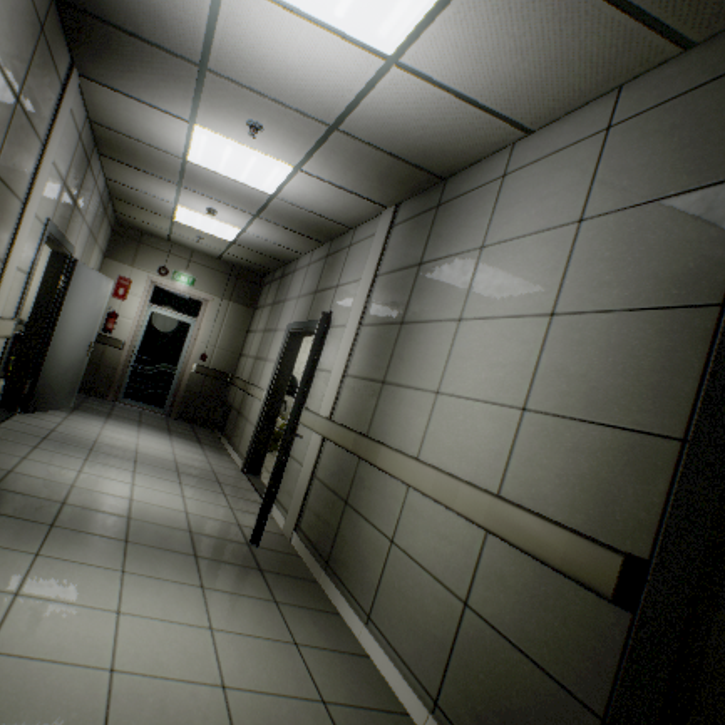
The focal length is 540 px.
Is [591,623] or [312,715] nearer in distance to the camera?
[591,623]

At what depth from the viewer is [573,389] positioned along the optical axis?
250 cm

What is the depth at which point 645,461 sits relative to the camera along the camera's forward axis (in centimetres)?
209

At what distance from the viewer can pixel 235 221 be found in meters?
7.28

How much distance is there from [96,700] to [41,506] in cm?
211

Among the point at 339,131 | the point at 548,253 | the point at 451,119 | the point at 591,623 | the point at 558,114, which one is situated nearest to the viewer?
the point at 591,623

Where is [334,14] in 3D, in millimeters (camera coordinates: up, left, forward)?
(1810, 164, 2794)

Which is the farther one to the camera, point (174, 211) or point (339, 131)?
point (174, 211)

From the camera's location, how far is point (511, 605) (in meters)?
2.41

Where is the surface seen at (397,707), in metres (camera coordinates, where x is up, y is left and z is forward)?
(-1.74, -0.16, 2.74)

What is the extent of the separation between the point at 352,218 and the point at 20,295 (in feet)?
11.2

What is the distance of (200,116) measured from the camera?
4350 mm

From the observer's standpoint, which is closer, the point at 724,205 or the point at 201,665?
the point at 724,205

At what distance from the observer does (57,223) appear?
204 inches

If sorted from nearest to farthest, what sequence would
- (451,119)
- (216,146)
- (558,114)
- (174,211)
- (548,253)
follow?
1. (548,253)
2. (558,114)
3. (451,119)
4. (216,146)
5. (174,211)

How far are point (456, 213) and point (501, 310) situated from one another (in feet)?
3.88

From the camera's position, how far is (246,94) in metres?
3.81

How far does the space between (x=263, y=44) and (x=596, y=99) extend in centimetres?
190

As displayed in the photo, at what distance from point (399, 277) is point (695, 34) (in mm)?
2503

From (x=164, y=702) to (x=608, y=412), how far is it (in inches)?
84.6

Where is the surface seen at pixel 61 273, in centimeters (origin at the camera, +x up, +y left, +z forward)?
(110, 374, 620)

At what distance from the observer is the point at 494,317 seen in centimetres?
320

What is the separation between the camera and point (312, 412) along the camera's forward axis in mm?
5380
